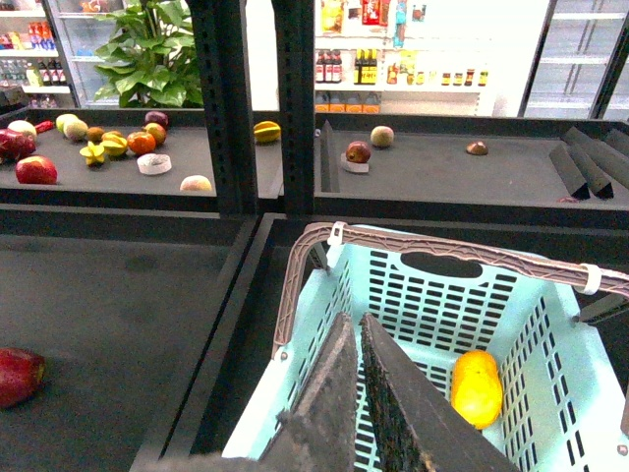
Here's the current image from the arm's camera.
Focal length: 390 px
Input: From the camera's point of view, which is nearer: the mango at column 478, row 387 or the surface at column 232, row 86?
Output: the mango at column 478, row 387
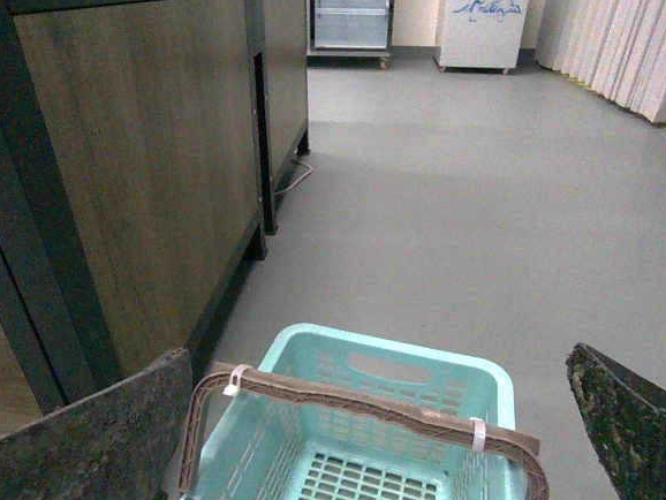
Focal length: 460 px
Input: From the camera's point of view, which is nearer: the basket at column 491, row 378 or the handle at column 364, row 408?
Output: the handle
